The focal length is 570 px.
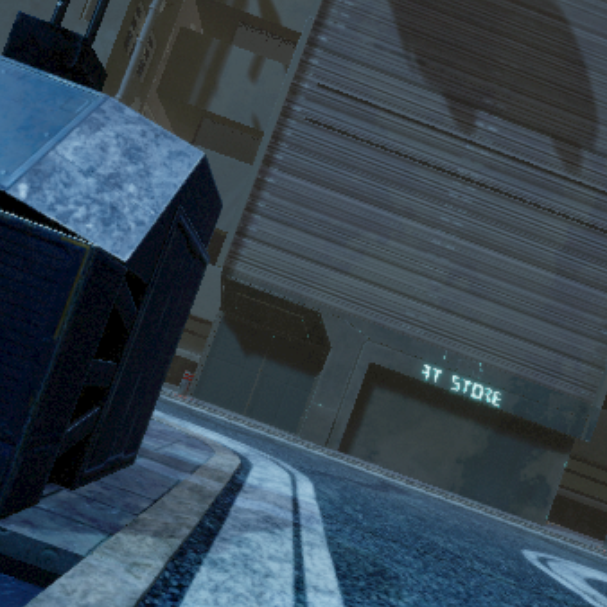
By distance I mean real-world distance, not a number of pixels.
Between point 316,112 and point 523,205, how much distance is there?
5199mm

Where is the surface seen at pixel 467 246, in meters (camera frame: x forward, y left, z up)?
(13.47, -3.77, 1.20)

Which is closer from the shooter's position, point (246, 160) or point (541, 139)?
point (541, 139)

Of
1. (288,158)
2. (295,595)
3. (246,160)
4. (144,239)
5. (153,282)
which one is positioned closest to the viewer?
(295,595)

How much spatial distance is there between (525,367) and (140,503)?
11577mm

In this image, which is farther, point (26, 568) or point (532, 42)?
point (532, 42)

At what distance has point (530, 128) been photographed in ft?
45.8

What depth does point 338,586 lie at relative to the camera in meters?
2.90

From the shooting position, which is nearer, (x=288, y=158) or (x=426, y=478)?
(x=426, y=478)

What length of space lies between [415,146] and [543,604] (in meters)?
11.2

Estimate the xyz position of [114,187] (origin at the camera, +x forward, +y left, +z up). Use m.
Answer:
(2.88, 0.91, 0.53)

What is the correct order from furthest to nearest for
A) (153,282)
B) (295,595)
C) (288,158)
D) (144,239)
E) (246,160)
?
1. (246,160)
2. (288,158)
3. (153,282)
4. (144,239)
5. (295,595)

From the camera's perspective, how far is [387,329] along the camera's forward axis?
13120 millimetres

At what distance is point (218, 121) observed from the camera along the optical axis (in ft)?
57.2

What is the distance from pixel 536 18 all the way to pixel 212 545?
15018mm

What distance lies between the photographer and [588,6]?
14469mm

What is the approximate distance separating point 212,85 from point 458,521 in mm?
13831

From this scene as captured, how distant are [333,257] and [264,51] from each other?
7868 millimetres

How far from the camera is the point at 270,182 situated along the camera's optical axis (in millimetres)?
13611

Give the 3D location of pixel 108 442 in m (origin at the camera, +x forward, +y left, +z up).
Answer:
(3.33, 1.15, -0.84)

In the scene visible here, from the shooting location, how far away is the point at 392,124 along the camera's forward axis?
1390cm

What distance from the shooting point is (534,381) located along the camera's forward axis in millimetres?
12999

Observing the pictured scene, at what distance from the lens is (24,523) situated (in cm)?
228
